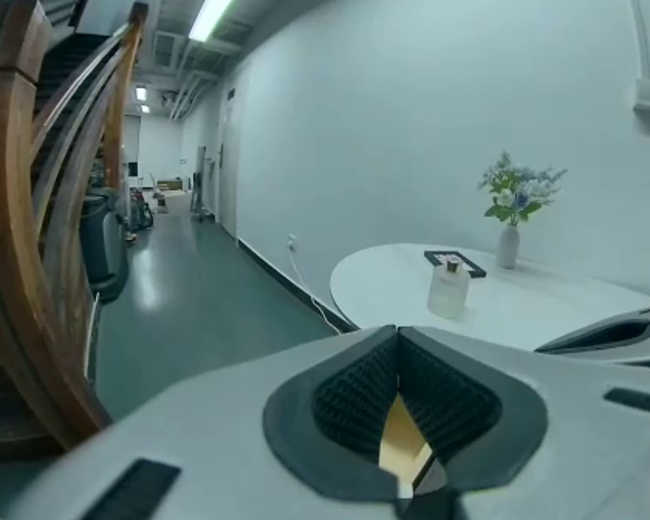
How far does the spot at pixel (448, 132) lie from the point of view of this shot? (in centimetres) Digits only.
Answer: 68.4
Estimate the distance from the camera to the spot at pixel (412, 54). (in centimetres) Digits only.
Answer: 70.2
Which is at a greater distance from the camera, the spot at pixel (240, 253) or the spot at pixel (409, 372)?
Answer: spot at pixel (240, 253)
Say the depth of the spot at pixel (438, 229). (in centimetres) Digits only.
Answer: 81.2
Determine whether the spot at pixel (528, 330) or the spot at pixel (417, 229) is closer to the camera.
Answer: spot at pixel (528, 330)
